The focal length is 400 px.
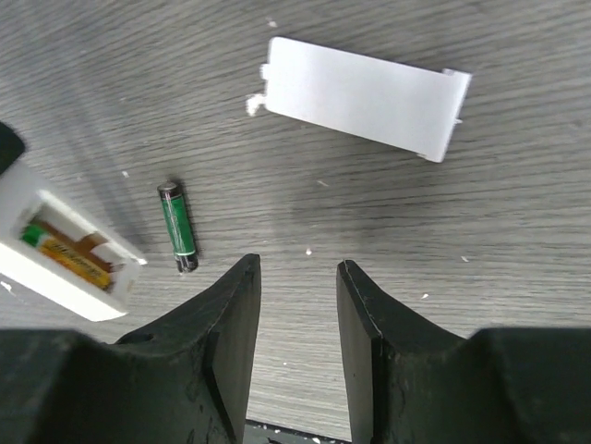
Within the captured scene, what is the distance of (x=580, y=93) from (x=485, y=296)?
73 mm

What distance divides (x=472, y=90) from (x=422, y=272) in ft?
0.221

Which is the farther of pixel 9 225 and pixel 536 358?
pixel 9 225

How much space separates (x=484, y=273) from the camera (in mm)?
139

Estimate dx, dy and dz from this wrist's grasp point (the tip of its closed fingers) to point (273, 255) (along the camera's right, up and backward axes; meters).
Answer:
(-0.010, 0.003, -0.027)

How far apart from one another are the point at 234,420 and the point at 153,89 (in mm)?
126

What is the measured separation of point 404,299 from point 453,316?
0.020 meters

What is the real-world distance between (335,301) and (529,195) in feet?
0.289

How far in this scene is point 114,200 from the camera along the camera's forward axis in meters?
0.204

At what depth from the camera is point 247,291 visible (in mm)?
114

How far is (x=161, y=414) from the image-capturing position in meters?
0.055

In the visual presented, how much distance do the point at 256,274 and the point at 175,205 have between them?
0.221ft

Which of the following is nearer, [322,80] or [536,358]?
[536,358]

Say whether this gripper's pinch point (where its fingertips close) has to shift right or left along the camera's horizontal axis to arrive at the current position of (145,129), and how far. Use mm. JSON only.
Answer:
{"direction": "left", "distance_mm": 65}

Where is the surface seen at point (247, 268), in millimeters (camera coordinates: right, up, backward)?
(-16, -15, -132)

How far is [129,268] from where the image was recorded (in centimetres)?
19.8

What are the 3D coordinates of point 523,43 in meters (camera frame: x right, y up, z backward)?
(0.060, 0.047, -0.102)

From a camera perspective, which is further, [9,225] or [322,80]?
[9,225]

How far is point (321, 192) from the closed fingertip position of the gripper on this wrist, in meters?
0.030

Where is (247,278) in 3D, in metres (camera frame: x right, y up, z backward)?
(-0.015, -0.017, -0.121)

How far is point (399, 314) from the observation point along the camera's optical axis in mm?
93

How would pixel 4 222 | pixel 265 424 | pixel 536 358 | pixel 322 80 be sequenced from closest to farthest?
pixel 536 358, pixel 322 80, pixel 4 222, pixel 265 424

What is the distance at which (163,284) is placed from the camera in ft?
0.726

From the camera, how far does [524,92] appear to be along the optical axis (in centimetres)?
10.7

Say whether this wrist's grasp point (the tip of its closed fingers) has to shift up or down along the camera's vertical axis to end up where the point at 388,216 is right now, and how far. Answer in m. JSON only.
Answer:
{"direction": "up", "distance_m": 0.019}

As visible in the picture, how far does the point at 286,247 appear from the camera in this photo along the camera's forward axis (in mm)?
171

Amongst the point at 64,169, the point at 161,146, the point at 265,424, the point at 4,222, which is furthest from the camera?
the point at 265,424
